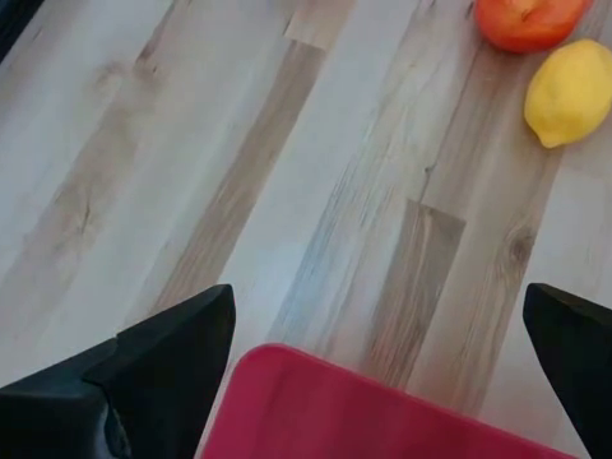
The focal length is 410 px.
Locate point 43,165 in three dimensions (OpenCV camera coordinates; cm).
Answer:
(-18.3, -4.5, 30.4)

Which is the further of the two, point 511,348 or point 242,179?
point 242,179

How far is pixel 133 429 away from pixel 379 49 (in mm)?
293

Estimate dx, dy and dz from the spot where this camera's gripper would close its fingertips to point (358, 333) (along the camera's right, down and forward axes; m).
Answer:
(0.013, 0.043, 0.142)

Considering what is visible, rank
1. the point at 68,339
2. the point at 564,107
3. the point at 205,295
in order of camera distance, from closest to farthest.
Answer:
the point at 205,295, the point at 564,107, the point at 68,339

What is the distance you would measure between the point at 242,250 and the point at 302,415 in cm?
10.7

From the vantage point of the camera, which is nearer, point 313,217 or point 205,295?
point 205,295

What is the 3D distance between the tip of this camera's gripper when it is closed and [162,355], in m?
0.056

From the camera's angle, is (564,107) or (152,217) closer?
(564,107)

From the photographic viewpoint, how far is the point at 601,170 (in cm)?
25.6

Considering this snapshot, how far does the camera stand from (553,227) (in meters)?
0.250

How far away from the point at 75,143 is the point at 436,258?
26.2cm

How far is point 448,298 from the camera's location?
0.248 meters

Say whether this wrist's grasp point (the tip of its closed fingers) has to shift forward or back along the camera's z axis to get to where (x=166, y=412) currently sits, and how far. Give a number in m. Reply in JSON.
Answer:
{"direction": "back", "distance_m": 0.032}

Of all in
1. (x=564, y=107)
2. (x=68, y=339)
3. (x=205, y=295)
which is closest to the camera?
(x=205, y=295)

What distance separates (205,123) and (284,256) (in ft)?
0.370

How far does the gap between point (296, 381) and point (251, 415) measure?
3.2 cm

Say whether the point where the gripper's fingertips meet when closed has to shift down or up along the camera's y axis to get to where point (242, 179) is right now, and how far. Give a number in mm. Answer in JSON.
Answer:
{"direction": "up", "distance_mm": 54}

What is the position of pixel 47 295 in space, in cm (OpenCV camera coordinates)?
(-16.6, 4.3, 28.0)

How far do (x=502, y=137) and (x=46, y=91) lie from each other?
330 mm

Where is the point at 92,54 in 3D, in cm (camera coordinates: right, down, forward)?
(-16.0, -13.2, 32.4)

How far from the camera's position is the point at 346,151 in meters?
0.280

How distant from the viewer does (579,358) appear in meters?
0.080

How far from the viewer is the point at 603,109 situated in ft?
0.758

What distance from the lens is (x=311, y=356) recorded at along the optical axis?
249 mm

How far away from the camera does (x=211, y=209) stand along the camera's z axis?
28.1 centimetres

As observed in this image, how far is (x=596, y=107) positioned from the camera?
0.229 meters
